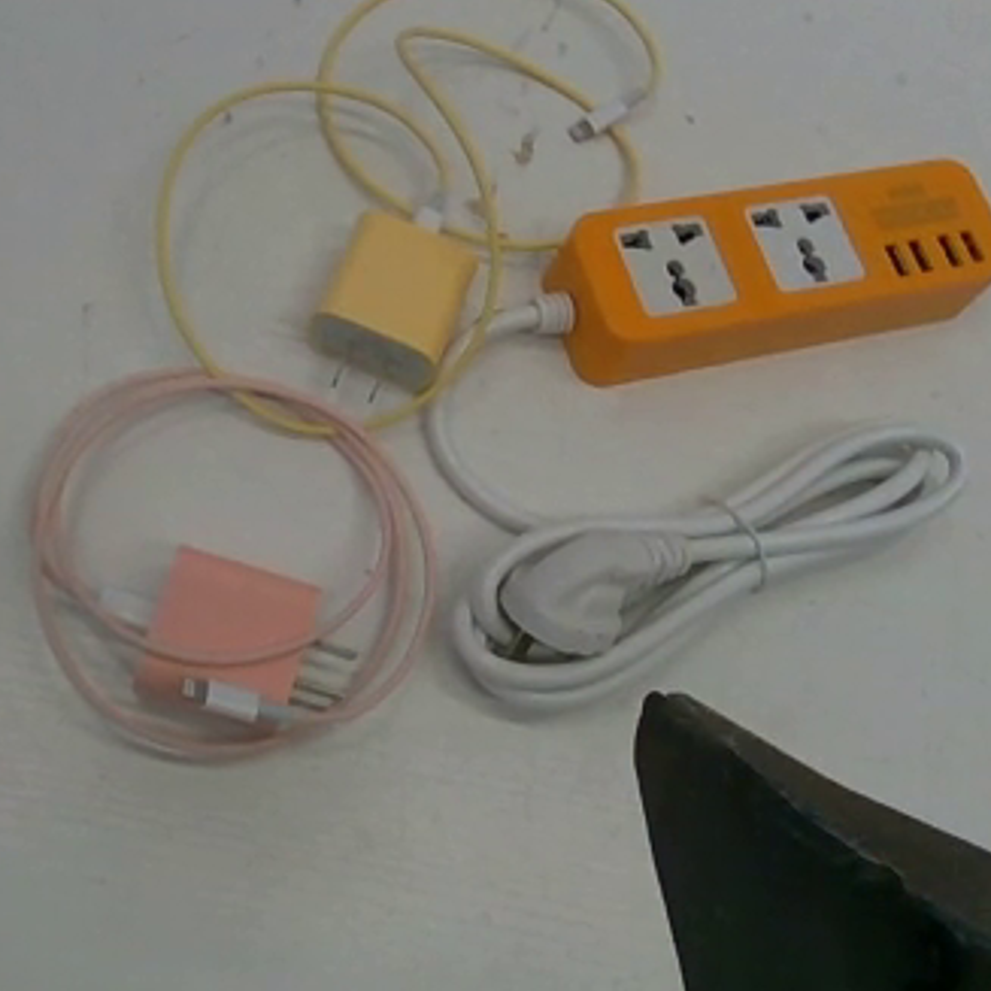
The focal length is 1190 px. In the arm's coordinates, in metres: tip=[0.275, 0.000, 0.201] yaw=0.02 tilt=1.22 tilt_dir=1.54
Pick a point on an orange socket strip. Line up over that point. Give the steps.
Orange socket strip: at (747, 271)
Where the gripper would land: (225, 862)
Offset right in the picture ≈ 0.160 m
Offset up in the picture ≈ 0.183 m
Picture right, in the arm's axes = (cos(yaw), sin(yaw)) = (cos(0.02), sin(0.02)) = (1.000, 0.020)
Picture up, in the arm's axes = (-sin(yaw), cos(yaw)) = (-0.020, 1.000)
Move = offset right * picture right + offset up * picture up = 0.160 * (1.000, 0.020) + 0.183 * (-0.020, 1.000) = (0.156, 0.186) m
New position = tip + move = (0.275, 0.000) + (0.156, 0.186) = (0.431, 0.186) m
Distance to move = sqrt(0.156^2 + 0.186^2) = 0.243 m
Already lined up (within 0.02 m)? 0.243 >= 0.02, so no
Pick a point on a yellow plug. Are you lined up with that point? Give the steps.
Yellow plug: at (389, 313)
Where the gripper would land: (225, 862)
Offset right in the picture ≈ 0.042 m
Offset up in the picture ≈ 0.159 m
Picture right, in the arm's axes = (cos(yaw), sin(yaw)) = (cos(0.02), sin(0.02)) = (1.000, 0.020)
Picture up, in the arm's axes = (-sin(yaw), cos(yaw)) = (-0.020, 1.000)
Move = offset right * picture right + offset up * picture up = 0.042 * (1.000, 0.020) + 0.159 * (-0.020, 1.000) = (0.039, 0.160) m
New position = tip + move = (0.275, 0.000) + (0.039, 0.160) = (0.314, 0.160) m
Distance to move = sqrt(0.039^2 + 0.160^2) = 0.165 m
Lined up (within 0.02 m)? 0.165 >= 0.02, so no
